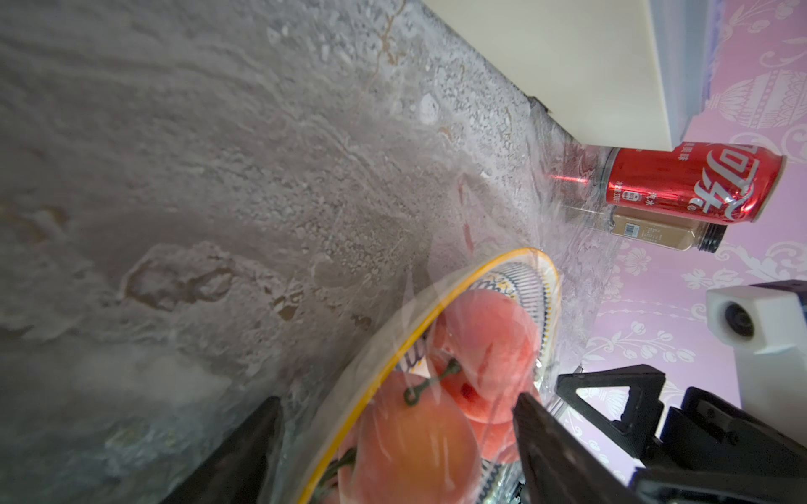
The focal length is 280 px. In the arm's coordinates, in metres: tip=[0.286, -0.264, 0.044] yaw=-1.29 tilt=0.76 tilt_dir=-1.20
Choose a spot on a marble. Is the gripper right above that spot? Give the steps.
Marble: at (262, 161)
Where the gripper would land: (401, 407)
Gap right in the image ≈ -0.020 m
Gap up in the image ≈ 0.074 m
Image right, in the arm's axes = (cos(yaw), sin(yaw)) = (cos(-1.29), sin(-1.29)) = (0.277, -0.961)
Image up, in the arm's axes = (-sin(yaw), cos(yaw)) = (0.961, 0.277)
Move = gap right × image right + gap up × image up = -0.020 × (0.277, -0.961) + 0.074 × (0.961, 0.277) = (0.066, 0.040) m
Goal = tip + move = (0.286, -0.264) + (0.066, 0.040) = (0.352, -0.224) m
Distance to move = √(0.066² + 0.040²) = 0.077 m
Lined up (within 0.02 m)? 0.077 ≥ 0.02, so no
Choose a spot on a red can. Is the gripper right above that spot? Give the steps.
Red can: at (713, 182)
Where the gripper would land: (401, 407)
Gap right in the image ≈ 0.313 m
Gap up in the image ≈ 0.036 m
Image right, in the arm's axes = (cos(yaw), sin(yaw)) = (cos(-1.29), sin(-1.29)) = (0.277, -0.961)
Image up, in the arm's axes = (-sin(yaw), cos(yaw)) = (0.961, 0.277)
Move = gap right × image right + gap up × image up = 0.313 × (0.277, -0.961) + 0.036 × (0.961, 0.277) = (0.121, -0.291) m
Goal = tip + move = (0.286, -0.264) + (0.121, -0.291) = (0.407, -0.555) m
Distance to move = √(0.121² + (-0.291)²) = 0.315 m
Lined up (within 0.02 m)? 0.315 ≥ 0.02, so no
